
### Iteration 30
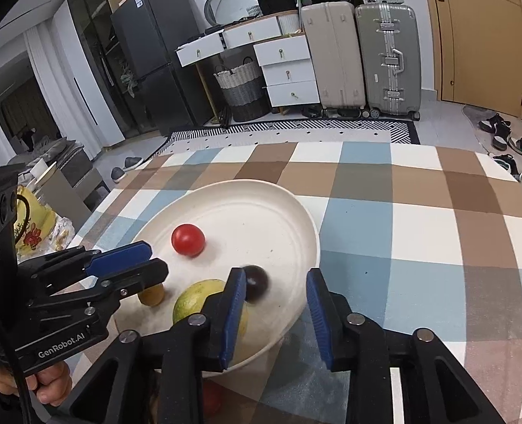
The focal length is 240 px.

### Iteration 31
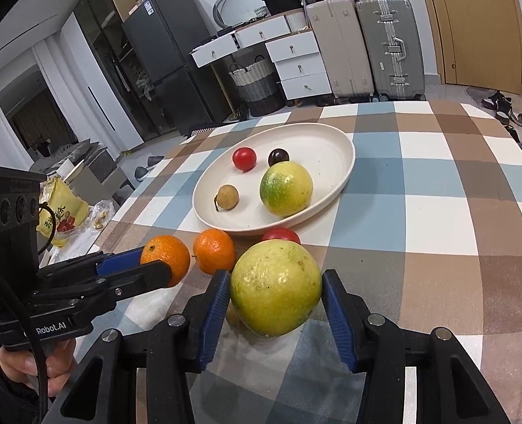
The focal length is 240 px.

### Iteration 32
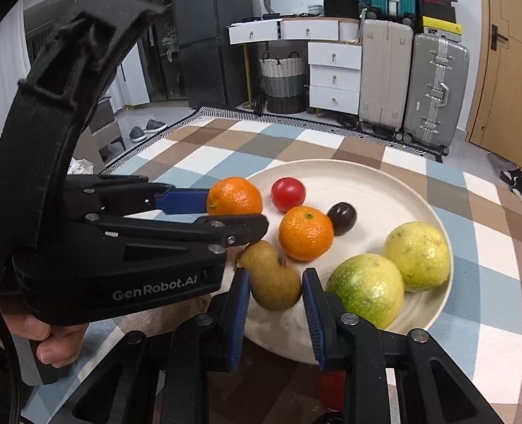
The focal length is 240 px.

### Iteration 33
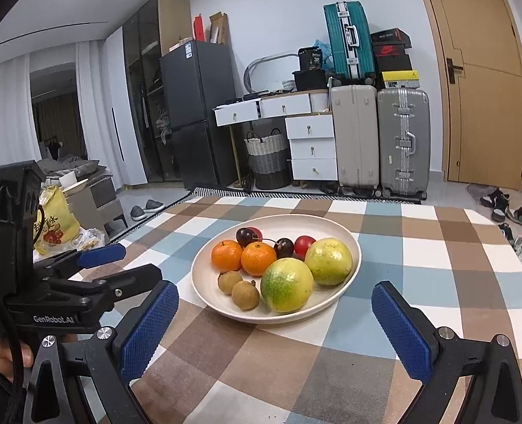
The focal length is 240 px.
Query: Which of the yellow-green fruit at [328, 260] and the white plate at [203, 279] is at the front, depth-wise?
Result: the yellow-green fruit
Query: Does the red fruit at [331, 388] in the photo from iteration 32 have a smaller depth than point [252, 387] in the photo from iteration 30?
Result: yes
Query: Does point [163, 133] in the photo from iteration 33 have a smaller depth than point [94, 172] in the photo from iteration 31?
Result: no
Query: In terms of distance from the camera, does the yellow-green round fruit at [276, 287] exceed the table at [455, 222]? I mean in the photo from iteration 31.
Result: no
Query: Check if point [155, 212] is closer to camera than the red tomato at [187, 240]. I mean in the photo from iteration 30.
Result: no
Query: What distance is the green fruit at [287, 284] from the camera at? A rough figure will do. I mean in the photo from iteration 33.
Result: 19 cm
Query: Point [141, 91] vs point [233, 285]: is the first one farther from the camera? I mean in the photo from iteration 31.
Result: yes
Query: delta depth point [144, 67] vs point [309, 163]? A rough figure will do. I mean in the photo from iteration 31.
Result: 156 cm
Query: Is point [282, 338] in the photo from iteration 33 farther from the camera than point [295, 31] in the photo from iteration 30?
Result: no
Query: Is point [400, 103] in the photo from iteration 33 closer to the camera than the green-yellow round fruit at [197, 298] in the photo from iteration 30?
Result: no
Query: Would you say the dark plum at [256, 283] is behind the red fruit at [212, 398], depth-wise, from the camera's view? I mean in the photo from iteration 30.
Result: yes
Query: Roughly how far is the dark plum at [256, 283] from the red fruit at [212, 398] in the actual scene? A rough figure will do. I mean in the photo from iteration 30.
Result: 9 cm
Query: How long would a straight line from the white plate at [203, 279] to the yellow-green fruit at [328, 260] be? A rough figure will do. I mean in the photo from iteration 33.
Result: 15 cm
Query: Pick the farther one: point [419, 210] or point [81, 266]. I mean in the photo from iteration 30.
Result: point [419, 210]
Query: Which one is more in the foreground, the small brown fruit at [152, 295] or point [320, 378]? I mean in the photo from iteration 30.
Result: point [320, 378]
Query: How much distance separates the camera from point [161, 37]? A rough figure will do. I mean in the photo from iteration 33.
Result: 176 cm
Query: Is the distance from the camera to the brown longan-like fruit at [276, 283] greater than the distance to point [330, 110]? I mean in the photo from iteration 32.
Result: no
